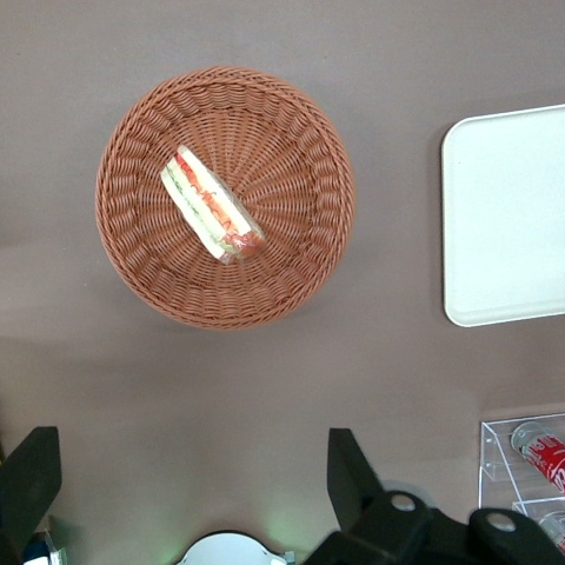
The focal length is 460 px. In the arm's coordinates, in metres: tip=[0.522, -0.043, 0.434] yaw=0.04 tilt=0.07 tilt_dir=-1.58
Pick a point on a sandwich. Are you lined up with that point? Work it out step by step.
Sandwich: at (208, 206)
Going straight down, the gripper lands at: (221, 249)
Offset right in the picture ≈ -0.010 m
Offset up in the picture ≈ 0.060 m
Picture right, in the arm's axes = (cos(yaw), sin(yaw)) = (cos(0.04), sin(0.04)) = (0.999, 0.040)
Picture up, in the arm's axes = (-sin(yaw), cos(yaw)) = (-0.040, 0.999)
Move = offset right × picture right + offset up × picture up = -0.010 × (0.999, 0.040) + 0.060 × (-0.040, 0.999) = (-0.012, 0.060) m
Goal = tip + move = (0.522, -0.043) + (-0.012, 0.060) = (0.510, 0.017) m
Length of the move = √((-0.012)² + 0.060²) = 0.061 m
Lined up (within 0.02 m)? 0.061 ≥ 0.02, so no
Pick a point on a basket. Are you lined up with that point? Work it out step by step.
Basket: at (134, 225)
Going straight down, the gripper lands at: (221, 249)
Offset right in the picture ≈ -0.105 m
Offset up in the picture ≈ 0.034 m
Picture right, in the arm's axes = (cos(yaw), sin(yaw)) = (cos(0.04), sin(0.04)) = (0.999, 0.040)
Picture up, in the arm's axes = (-sin(yaw), cos(yaw)) = (-0.040, 0.999)
Move = offset right × picture right + offset up × picture up = -0.105 × (0.999, 0.040) + 0.034 × (-0.040, 0.999) = (-0.106, 0.030) m
Goal = tip + move = (0.522, -0.043) + (-0.106, 0.030) = (0.416, -0.013) m
Length of the move = √((-0.106)² + 0.030²) = 0.110 m
Lined up (within 0.02 m)? 0.110 ≥ 0.02, so no
